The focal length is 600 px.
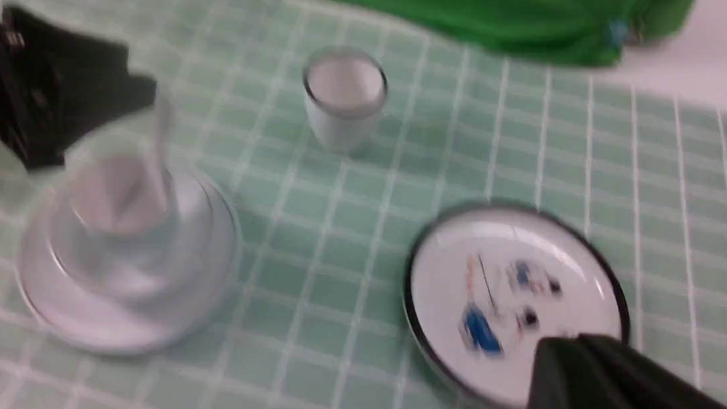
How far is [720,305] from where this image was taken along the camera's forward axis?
1.825ft

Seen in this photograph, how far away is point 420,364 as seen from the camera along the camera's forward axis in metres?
0.49

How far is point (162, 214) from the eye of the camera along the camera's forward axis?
1.487 feet

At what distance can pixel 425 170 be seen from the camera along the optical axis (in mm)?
610

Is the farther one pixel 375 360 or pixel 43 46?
pixel 375 360

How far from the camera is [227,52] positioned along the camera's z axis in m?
0.67

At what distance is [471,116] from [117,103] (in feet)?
1.27

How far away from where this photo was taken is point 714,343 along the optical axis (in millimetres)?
533

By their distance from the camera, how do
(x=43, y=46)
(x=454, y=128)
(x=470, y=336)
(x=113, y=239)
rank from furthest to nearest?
(x=454, y=128)
(x=470, y=336)
(x=113, y=239)
(x=43, y=46)

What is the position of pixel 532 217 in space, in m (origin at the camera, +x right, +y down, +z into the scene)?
(0.157, 0.012, 0.565)

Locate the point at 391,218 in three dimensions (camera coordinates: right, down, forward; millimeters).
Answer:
(27, 14, 574)

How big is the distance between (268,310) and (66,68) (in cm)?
24.5

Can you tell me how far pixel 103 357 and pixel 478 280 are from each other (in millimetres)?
318

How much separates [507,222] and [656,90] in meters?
0.29

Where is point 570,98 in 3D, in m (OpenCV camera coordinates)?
(0.233, -0.119, 0.689)

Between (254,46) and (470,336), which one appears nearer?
(470,336)

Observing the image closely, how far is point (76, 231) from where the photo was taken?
1.602 ft

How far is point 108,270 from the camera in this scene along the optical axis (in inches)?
18.99

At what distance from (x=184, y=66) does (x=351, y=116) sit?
0.22 metres

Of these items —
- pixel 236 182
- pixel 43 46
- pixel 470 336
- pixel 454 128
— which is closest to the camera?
pixel 43 46

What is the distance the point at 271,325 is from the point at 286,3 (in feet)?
1.31

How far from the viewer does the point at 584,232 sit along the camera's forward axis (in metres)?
0.59

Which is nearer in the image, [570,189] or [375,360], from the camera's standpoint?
[375,360]
